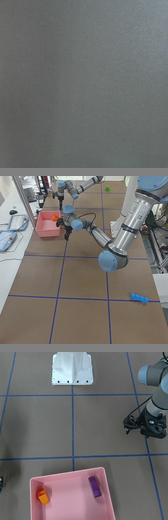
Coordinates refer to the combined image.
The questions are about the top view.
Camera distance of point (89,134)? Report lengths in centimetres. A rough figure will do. 18 cm
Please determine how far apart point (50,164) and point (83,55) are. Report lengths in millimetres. 86 mm
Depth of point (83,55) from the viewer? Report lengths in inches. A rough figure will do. 8 in
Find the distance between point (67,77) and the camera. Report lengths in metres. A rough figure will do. 0.19 m
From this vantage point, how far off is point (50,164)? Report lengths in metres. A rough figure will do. 0.18 m
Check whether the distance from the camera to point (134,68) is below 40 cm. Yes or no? Yes
